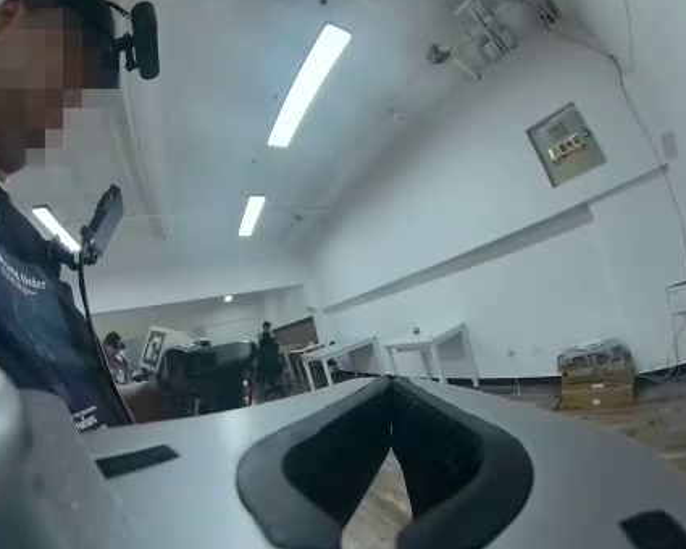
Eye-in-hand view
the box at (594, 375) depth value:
1151 millimeters.
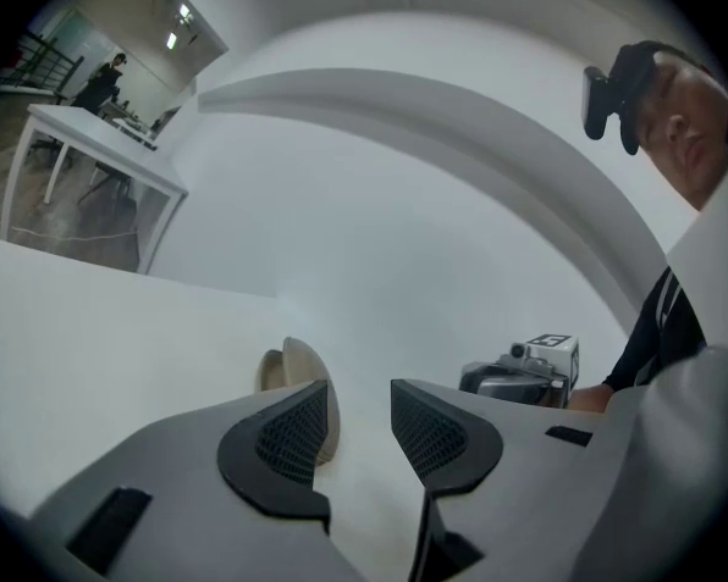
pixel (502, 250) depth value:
382 millimeters.
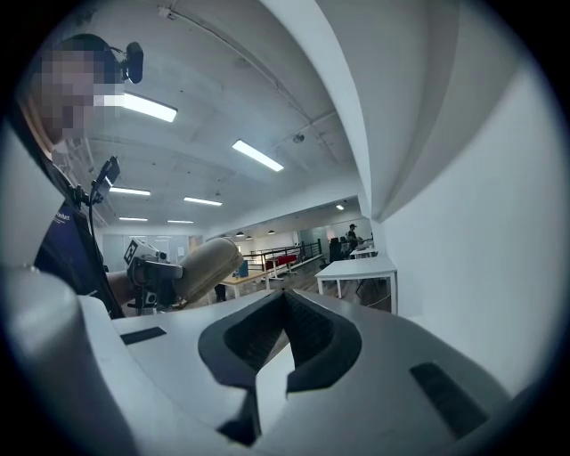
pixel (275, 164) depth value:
2676 millimeters.
